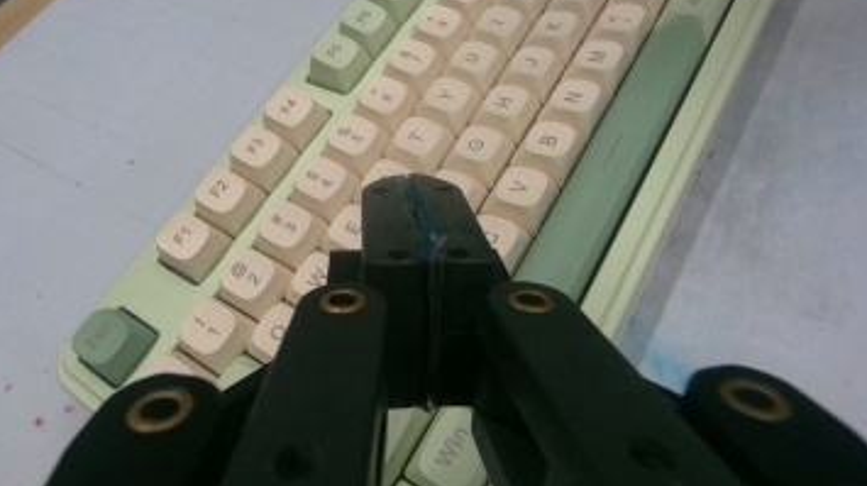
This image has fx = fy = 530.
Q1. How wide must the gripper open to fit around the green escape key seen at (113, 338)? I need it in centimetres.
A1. 1.9 centimetres.

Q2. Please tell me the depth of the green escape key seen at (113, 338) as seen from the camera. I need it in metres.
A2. 0.153 metres.

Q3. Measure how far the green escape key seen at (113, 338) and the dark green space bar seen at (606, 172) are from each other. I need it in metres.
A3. 0.150 metres.

